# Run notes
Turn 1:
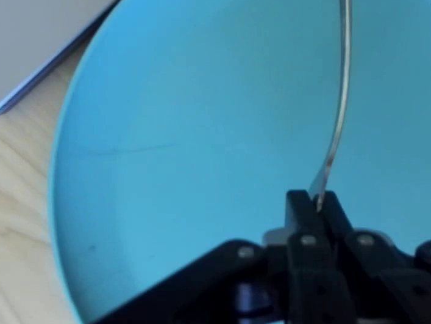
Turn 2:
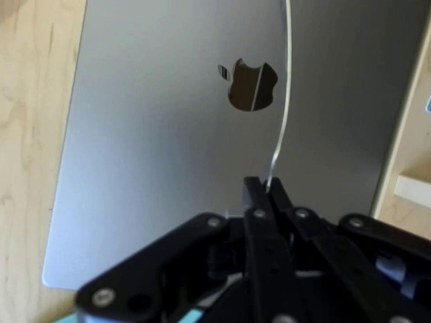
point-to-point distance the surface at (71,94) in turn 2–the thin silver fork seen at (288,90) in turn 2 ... 15.8 centimeters
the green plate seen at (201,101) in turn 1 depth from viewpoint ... 19.4 centimeters
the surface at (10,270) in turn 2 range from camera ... 25.4 centimeters
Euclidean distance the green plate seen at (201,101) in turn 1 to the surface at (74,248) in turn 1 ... 8.3 centimeters
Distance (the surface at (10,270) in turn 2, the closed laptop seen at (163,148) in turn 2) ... 15.7 centimeters
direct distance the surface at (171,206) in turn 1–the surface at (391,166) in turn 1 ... 9.7 centimeters
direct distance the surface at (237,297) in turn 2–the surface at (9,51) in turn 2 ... 24.0 centimeters
